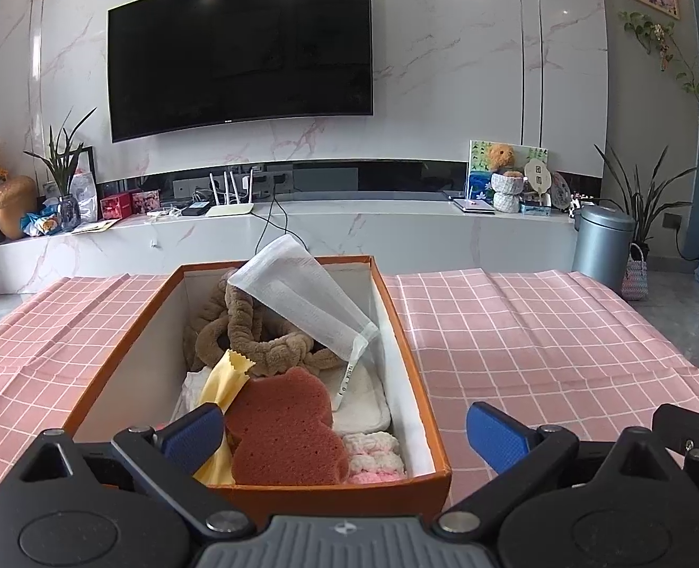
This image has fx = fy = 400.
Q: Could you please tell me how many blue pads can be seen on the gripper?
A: There are two blue pads on the gripper.
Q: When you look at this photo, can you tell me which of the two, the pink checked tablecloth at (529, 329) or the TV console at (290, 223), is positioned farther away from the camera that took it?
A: the TV console
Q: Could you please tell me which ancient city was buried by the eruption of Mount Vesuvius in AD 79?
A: The Roman city of Pompeii was buried by that eruption, along with nearby towns such as Herculaneum.
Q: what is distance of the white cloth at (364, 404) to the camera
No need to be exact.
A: approx. 350mm
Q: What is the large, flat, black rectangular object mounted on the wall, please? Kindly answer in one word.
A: Television
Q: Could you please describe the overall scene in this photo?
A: An open box with an orange-brown rim sits on a pink checked cloth, holding soft items such as a fuzzy brown item, a reddish-brown sponge and a white mesh piece. Behind it is a living room wall with a large television above a pale ledge that holds plants, a router and various small things. Black gripper jaws with blue pads are visible at the bottom.
